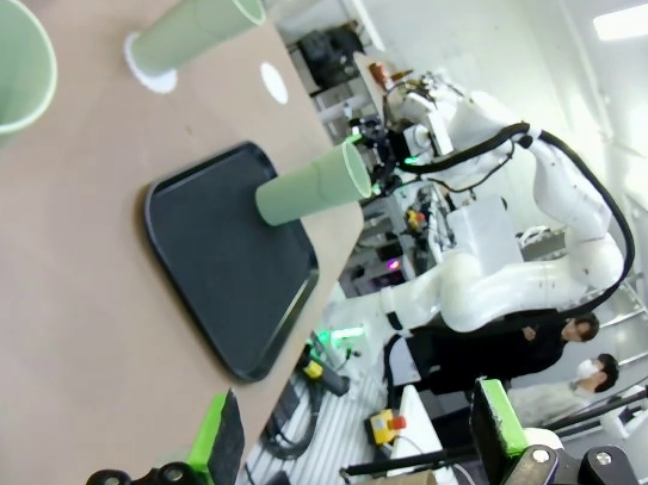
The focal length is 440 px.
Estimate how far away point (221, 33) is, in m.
0.455
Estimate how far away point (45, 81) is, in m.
0.176
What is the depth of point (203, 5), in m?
0.424
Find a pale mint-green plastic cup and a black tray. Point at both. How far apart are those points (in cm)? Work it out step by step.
Pale mint-green plastic cup: pixel (334, 181), depth ≈ 59.5 cm
Black tray: pixel (242, 274), depth ≈ 56.4 cm
Difference across the image ≈ 17.5 cm
Depth difference = 59.5 - 56.4 = 3.1 cm
Distance = sqrt(difference across the image^2 + depth difference^2) = sqrt(17.5^2 + 3.1^2) = 17.8 cm
